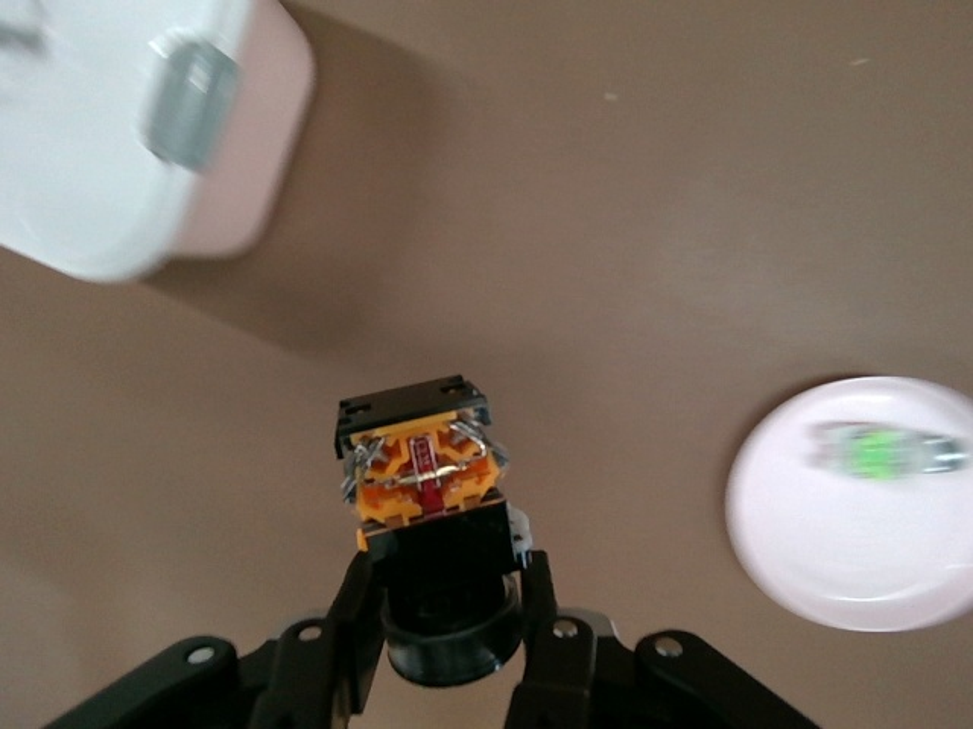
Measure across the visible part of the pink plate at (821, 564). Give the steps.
Physical size ≈ 18.2 cm
Opposite edges: (849, 380), (849, 629)
Size in pixels = 629 - 380 = 249 px
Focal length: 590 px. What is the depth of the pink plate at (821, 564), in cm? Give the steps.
Distance = focal length × physical size / size in pixels = 590 × 18.2 / 249 = 43.1 cm
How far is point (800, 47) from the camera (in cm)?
40.6
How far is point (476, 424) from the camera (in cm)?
13.7
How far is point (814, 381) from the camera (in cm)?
42.5
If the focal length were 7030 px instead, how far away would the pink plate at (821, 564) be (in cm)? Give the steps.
Distance = focal length × physical size / size in pixels = 7030 × 18.2 / 249 = 513.8 cm
